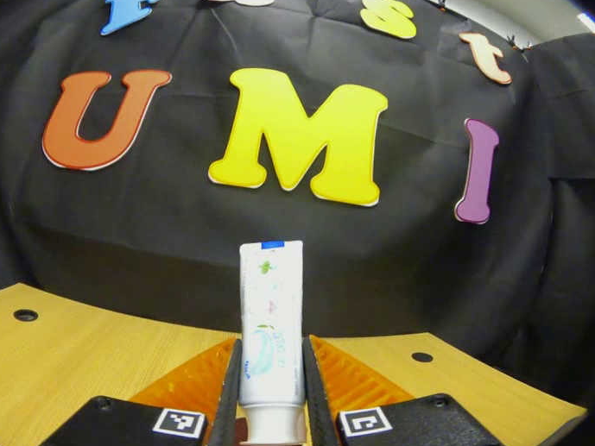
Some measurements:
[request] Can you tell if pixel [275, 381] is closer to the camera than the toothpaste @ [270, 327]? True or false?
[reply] True
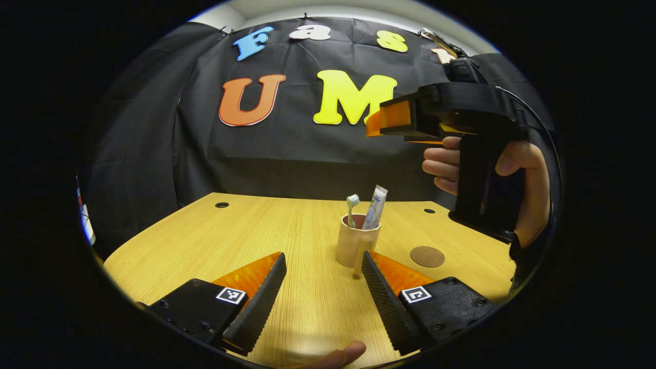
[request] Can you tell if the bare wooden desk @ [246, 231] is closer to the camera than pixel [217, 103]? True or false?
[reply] True
